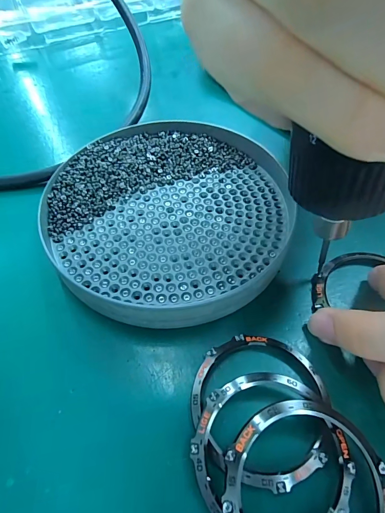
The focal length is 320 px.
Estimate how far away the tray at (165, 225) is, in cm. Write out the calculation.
Edges: (37, 223), (295, 223)
True size ≈ 12.3 cm
Size in the image = 295 - 37 = 258 px
Distance = focal length * true size / size in the image = 320 * 12.3 / 258 = 15.3 cm
